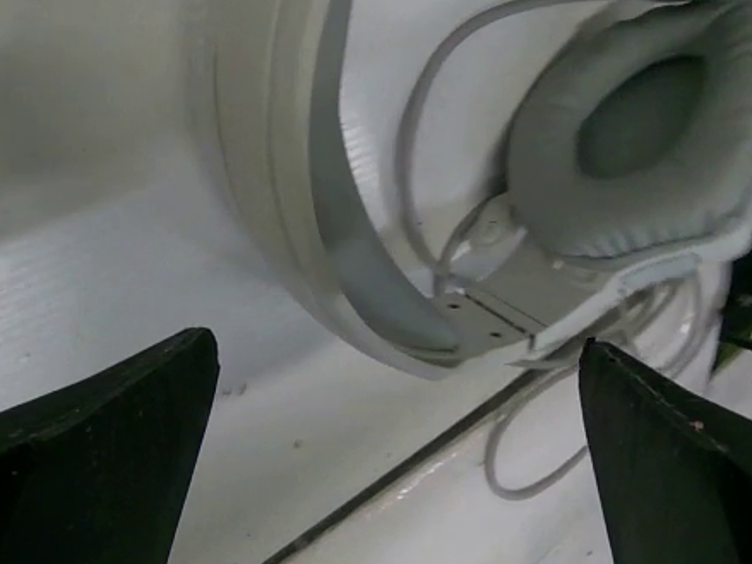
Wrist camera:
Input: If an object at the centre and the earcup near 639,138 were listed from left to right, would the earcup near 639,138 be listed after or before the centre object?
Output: After.
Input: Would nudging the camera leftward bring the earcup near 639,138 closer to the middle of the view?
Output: No.
